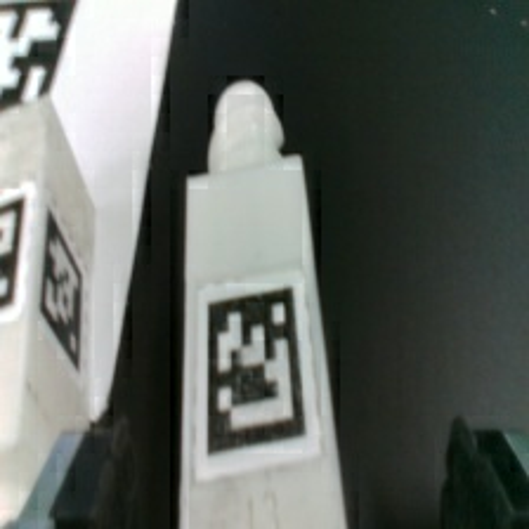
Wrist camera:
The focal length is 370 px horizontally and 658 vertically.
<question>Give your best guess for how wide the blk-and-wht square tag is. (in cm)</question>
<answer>1.9cm</answer>
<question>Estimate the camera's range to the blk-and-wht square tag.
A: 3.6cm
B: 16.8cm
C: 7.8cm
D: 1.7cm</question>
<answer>C: 7.8cm</answer>
